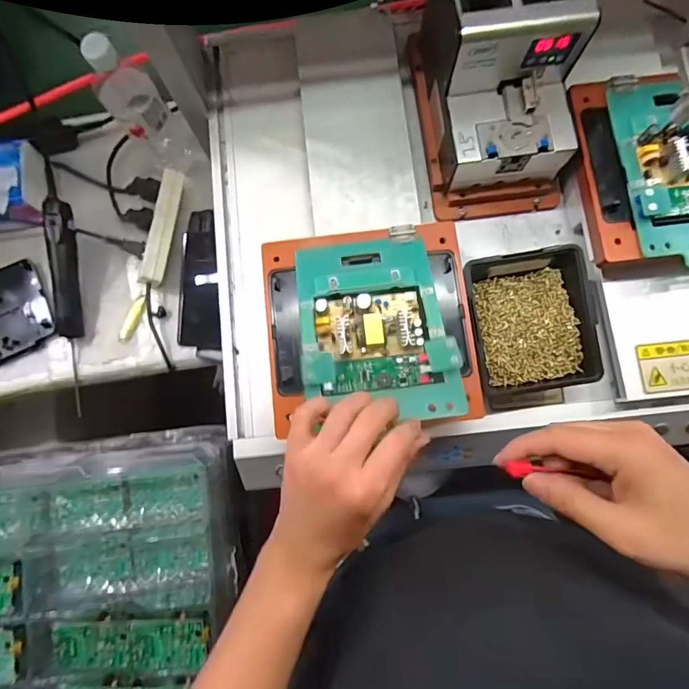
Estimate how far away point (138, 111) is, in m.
0.553
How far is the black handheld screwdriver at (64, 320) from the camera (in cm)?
65.0
